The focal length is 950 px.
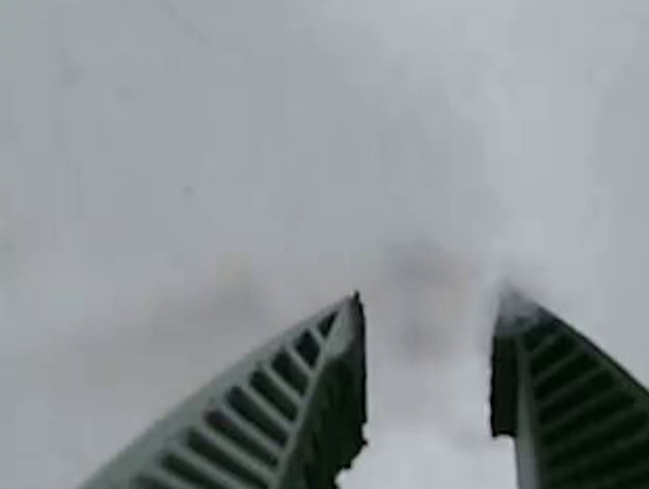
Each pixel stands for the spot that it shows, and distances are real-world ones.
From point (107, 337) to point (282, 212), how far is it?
3.2 cm

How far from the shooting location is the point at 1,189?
14.3cm

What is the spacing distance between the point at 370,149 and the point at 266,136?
0.60 inches

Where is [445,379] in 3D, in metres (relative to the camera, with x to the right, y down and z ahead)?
(0.018, 0.020, 0.144)

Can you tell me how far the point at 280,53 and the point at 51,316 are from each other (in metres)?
0.052

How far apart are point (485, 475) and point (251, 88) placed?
67mm

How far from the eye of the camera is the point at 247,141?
0.455 ft

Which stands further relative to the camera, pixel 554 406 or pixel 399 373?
pixel 399 373

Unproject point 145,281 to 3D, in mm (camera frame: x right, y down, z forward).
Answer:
(-26, 5, 144)

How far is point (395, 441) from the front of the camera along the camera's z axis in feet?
0.480

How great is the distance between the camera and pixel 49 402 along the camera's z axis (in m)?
0.147

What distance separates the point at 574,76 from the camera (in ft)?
0.438

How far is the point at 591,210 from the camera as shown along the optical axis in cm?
13.8

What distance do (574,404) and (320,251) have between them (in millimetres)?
51

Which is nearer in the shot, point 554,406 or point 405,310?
point 554,406

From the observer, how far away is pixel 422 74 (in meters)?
0.135

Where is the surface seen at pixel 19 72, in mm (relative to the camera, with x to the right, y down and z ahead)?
(-44, -25, 139)

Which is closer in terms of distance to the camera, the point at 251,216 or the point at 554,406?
the point at 554,406

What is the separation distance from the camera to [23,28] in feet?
0.451

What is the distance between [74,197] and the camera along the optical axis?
14.2cm
